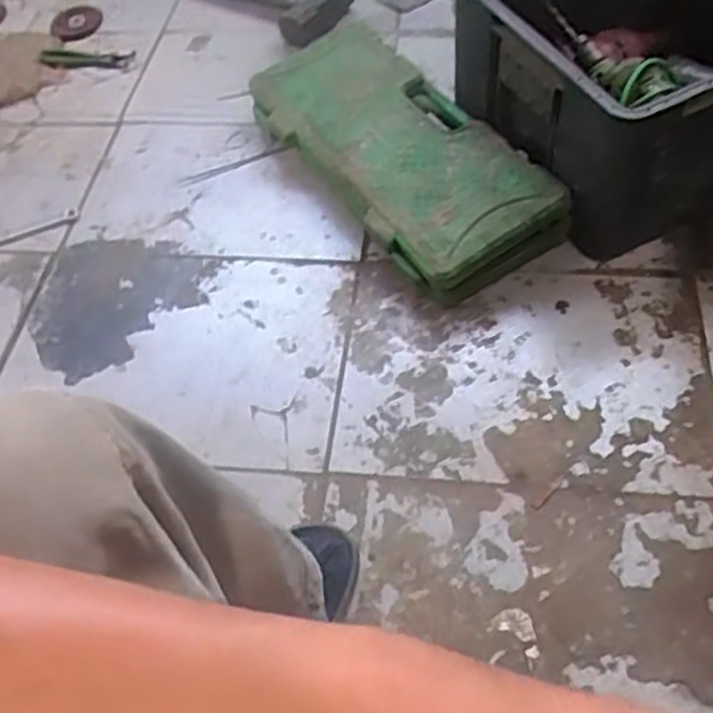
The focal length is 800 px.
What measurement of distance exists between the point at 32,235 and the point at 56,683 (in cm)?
99.0

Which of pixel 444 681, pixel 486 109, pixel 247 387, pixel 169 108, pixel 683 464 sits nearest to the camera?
pixel 444 681

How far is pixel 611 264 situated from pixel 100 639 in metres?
0.86

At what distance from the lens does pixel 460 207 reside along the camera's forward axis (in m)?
0.94

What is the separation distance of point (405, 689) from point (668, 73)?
94.4 centimetres

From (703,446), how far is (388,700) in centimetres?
69.0

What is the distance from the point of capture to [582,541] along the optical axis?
0.76m

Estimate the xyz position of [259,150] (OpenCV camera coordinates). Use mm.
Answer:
(-138, -294, 1149)

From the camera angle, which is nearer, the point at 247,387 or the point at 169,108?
the point at 247,387

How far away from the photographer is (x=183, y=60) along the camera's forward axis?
4.214ft

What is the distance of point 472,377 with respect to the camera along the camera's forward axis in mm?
889

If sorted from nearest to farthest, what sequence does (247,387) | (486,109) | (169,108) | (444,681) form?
(444,681), (247,387), (486,109), (169,108)

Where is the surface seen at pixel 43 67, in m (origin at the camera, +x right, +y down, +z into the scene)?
(-0.501, -0.463, 1.294)

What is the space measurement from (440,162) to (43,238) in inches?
21.37

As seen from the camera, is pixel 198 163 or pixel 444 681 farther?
pixel 198 163

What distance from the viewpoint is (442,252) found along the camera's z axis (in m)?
0.91

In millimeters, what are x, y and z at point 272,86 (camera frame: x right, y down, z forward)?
(-118, -382, 1135)

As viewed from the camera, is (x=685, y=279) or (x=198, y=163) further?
(x=198, y=163)

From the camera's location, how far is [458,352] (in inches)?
35.79

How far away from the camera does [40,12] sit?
1362 millimetres

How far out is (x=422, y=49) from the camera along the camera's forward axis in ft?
4.08

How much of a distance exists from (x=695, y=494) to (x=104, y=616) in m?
0.69

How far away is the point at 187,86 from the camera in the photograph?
1.24 m
